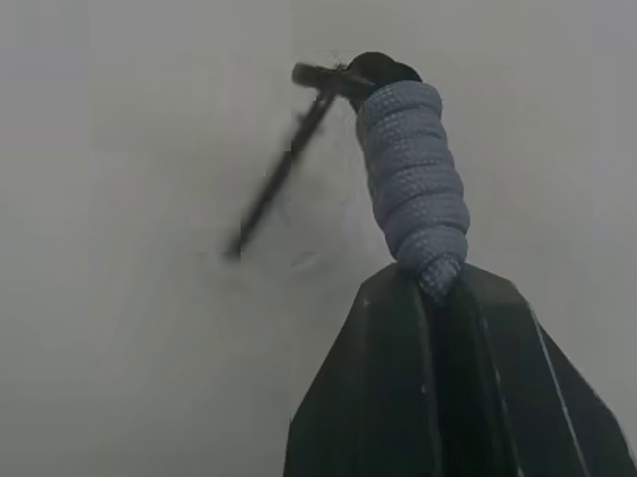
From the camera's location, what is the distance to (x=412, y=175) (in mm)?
90

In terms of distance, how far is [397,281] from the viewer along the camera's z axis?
0.08 metres

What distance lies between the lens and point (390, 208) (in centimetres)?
9.2

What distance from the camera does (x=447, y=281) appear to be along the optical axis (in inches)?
3.25

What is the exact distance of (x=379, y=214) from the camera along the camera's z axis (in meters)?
0.10

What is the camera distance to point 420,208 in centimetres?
8.9
